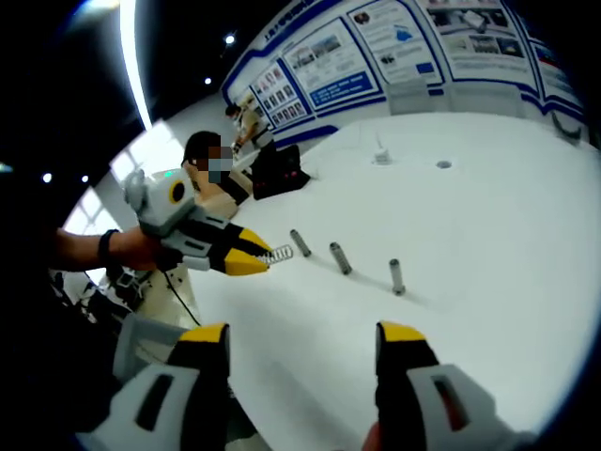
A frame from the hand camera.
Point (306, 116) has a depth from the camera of 106.9 inches.
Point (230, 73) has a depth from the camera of 110.8 inches.
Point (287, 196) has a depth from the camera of 23.8 inches.
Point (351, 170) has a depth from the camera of 21.3 inches.
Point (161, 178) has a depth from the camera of 6.6 inches.
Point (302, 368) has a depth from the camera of 7.8 inches.
